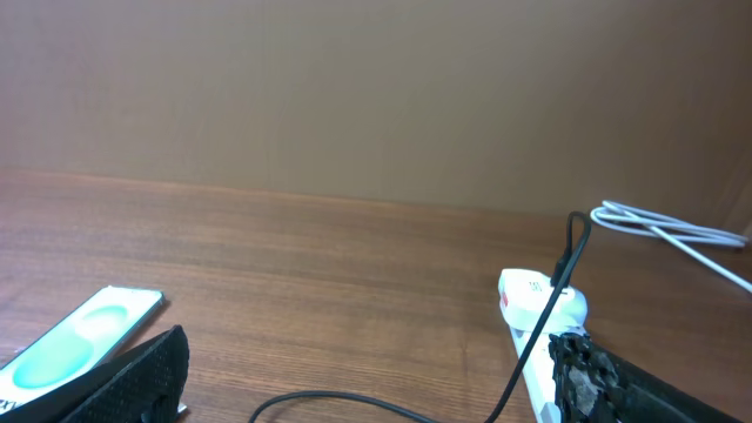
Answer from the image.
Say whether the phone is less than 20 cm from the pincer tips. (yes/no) No.
